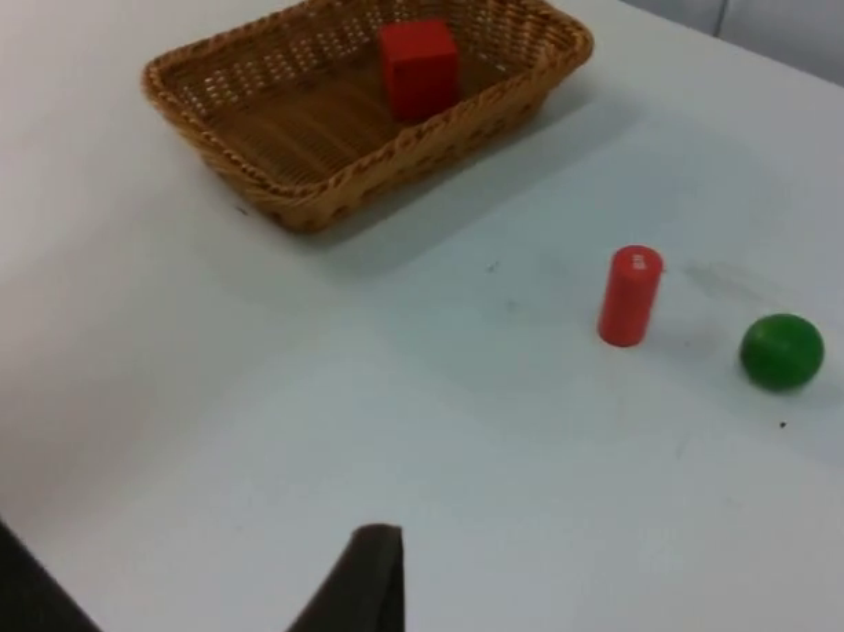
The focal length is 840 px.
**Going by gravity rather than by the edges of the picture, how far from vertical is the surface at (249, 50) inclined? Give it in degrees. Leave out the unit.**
15

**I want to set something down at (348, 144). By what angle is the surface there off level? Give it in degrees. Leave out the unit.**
0

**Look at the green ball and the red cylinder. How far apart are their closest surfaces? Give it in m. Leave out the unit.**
0.05

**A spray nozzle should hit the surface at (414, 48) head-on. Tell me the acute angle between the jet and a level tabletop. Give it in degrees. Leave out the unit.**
87

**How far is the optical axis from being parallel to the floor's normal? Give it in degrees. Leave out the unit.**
43

